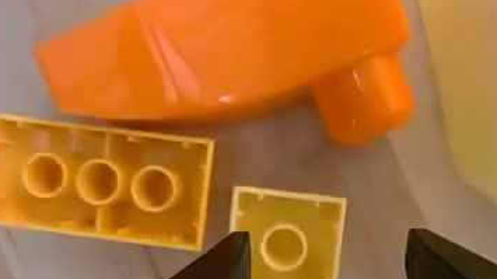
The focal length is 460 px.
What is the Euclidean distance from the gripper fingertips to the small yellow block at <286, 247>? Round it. 3 centimetres
